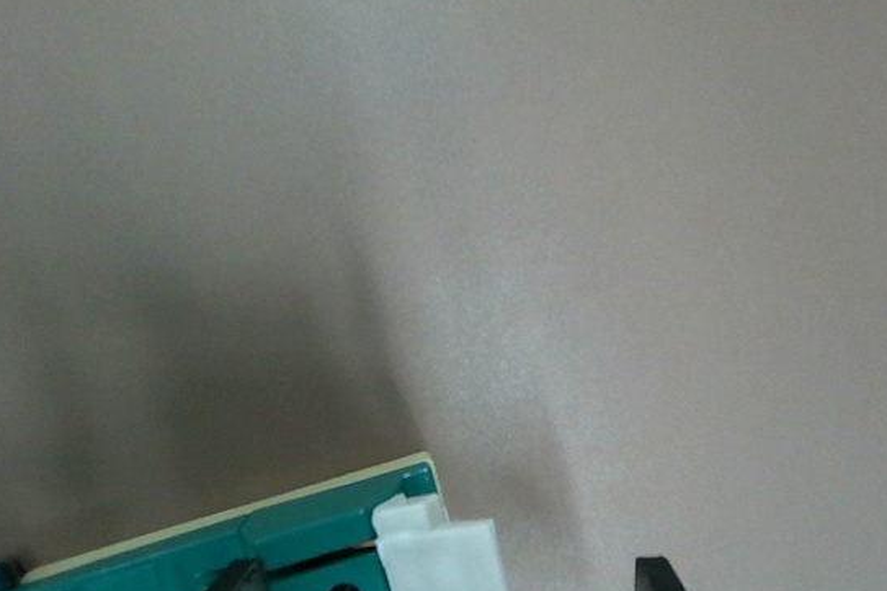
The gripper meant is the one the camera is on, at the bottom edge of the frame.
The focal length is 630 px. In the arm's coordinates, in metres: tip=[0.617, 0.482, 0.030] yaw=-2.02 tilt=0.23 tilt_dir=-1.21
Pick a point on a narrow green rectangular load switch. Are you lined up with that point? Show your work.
Narrow green rectangular load switch: pixel (345, 544)
Going straight down, the gripper lands at: (451, 581)
Error right in the image ≈ -0.026 m
Error up in the image ≈ 0.013 m
Image right, in the arm's axes = (cos(yaw), sin(yaw)) = (cos(-2.02), sin(-2.02)) = (-0.434, -0.901)
Image up, in the arm's axes = (-sin(yaw), cos(yaw)) = (0.901, -0.434)
Move = error right × image right + error up × image up = -0.026 × (-0.434, -0.901) + 0.013 × (0.901, -0.434) = (0.023, 0.018) m
New position = tip + move = (0.617, 0.482) + (0.023, 0.018) = (0.640, 0.500) m
Length of the move = √(0.023² + 0.018²) = 0.029 m
Lined up (within 0.02 m)? 0.029 ≥ 0.02, so no
